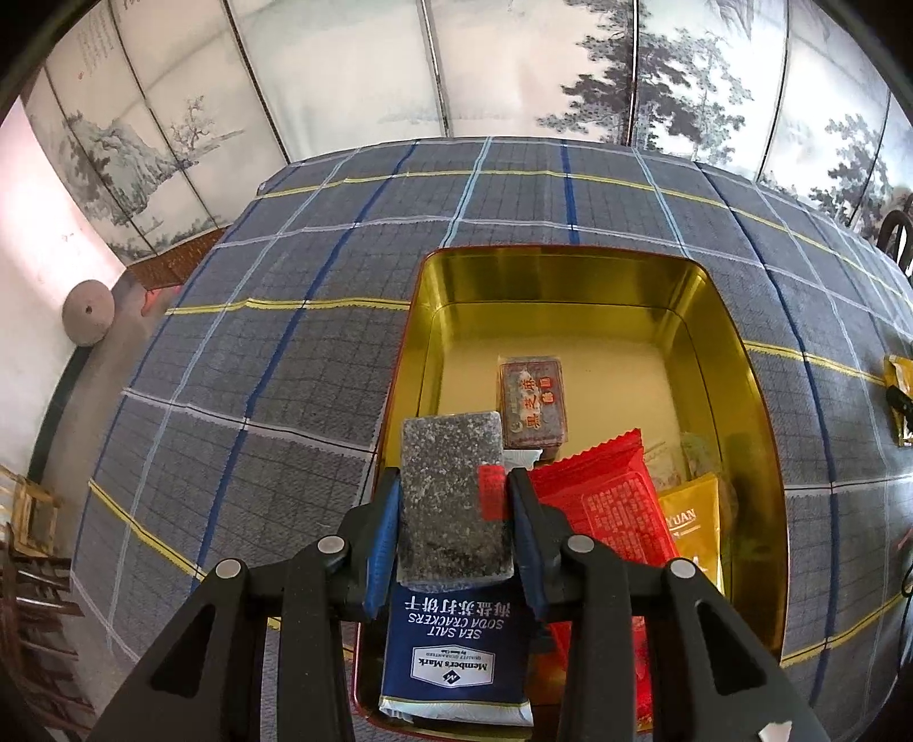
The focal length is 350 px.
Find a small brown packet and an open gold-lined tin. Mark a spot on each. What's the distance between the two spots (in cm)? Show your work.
Small brown packet: at (533, 403), depth ≈ 16.5 cm
Open gold-lined tin: at (571, 274), depth ≈ 20.0 cm
Gap in the image plane ≈ 8.4 cm
Depth gap = 20.0 - 16.5 = 3.5 cm
Distance = √(gap in the image plane² + depth gap²) = √(8.4² + 3.5²) = 9.1 cm
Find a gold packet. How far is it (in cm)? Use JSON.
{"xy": [693, 525], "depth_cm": 10.9}
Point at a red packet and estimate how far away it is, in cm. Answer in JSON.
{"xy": [605, 502], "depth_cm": 11.0}
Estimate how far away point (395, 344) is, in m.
0.227
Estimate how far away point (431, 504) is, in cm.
10.1
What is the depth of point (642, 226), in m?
0.265
